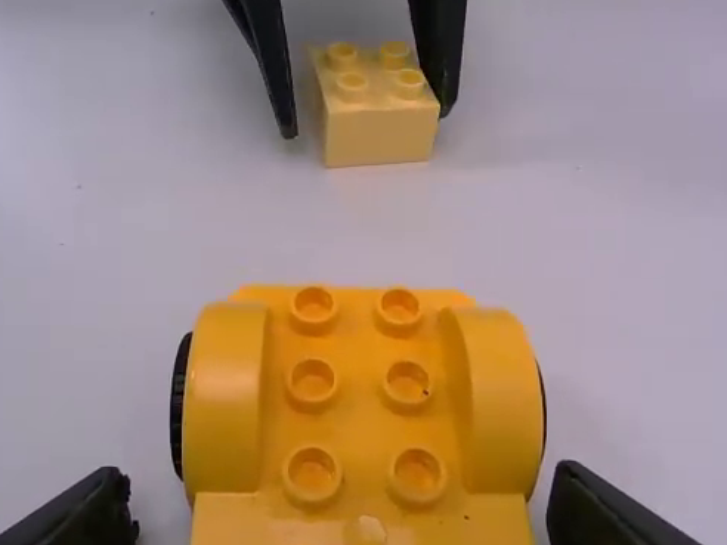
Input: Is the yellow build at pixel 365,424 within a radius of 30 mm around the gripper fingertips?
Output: Yes.
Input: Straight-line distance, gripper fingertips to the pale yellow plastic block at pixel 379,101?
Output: Something like 11.0 cm.
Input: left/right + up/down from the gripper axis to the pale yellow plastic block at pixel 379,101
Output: Move the gripper 1.1 cm right and 4.8 cm up.
